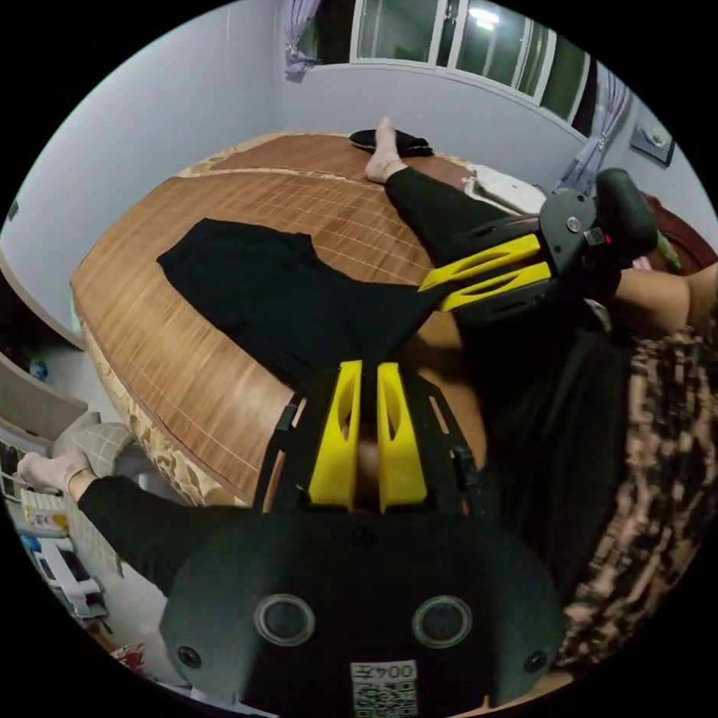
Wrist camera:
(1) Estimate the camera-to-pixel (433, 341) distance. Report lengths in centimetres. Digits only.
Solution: 36.7
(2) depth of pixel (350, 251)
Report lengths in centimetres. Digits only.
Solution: 44.4
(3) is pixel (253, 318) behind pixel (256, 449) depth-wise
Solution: yes
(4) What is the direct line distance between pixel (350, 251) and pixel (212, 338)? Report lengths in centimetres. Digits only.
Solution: 33.1
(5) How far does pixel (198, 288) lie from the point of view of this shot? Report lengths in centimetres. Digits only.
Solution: 36.9
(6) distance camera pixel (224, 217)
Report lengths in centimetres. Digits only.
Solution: 49.6
